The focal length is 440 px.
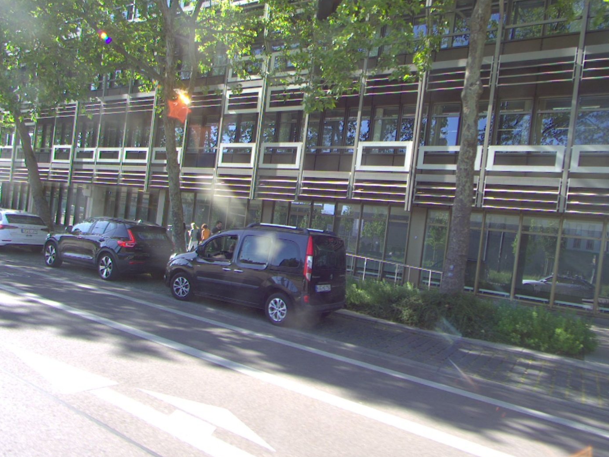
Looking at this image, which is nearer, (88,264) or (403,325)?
(403,325)

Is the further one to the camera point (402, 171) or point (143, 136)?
point (143, 136)

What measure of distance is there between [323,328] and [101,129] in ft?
78.1

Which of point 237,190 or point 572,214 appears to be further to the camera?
point 237,190

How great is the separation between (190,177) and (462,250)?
53.5 ft

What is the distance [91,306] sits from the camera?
7942 mm

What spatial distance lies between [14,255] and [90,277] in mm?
5225

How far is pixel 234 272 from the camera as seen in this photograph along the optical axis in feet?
28.9

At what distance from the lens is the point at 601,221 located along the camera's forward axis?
45.5 feet

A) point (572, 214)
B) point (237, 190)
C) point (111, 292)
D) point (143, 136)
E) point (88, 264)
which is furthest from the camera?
point (143, 136)

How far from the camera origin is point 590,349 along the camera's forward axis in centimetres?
822

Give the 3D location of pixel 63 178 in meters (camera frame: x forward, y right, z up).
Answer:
(30.75, -16.56, 3.26)

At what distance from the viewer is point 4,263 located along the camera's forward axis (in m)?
13.0

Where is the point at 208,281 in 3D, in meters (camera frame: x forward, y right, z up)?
(9.16, -2.01, -1.08)

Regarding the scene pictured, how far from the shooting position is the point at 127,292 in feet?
33.9

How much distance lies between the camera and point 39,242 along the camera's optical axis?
15671mm

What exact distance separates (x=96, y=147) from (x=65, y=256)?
19539 millimetres

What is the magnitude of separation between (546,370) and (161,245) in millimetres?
9514

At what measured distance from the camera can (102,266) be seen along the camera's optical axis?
1166cm

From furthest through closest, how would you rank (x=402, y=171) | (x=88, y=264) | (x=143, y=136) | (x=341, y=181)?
(x=143, y=136), (x=341, y=181), (x=402, y=171), (x=88, y=264)

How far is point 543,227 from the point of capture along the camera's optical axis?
1526 cm

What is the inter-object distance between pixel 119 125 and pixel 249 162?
11.2 m

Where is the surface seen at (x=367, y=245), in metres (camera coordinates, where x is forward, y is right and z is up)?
(26.89, 3.90, -1.00)
